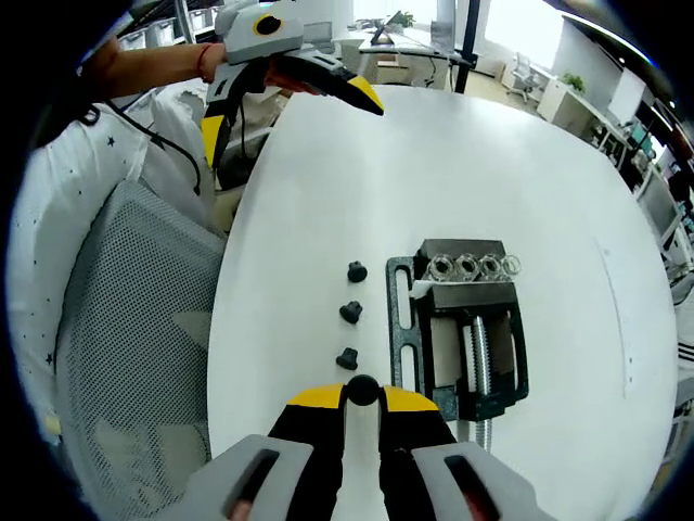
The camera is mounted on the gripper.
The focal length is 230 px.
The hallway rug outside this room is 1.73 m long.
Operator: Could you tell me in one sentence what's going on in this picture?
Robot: A gripper holds a small black piece over a white table where a metal vise clamps a row of clear glass containers, while a person holds another gripper off to the side in an office.
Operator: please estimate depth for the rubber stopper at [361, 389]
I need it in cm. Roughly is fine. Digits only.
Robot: 11
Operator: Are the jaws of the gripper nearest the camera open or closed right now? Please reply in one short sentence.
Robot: They are closed around a small black piece.
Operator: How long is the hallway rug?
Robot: 1.73 m
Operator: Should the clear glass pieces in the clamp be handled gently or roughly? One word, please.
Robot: Gently
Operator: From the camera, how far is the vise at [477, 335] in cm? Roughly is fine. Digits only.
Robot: 16
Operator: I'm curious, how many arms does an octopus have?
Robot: Eight arms
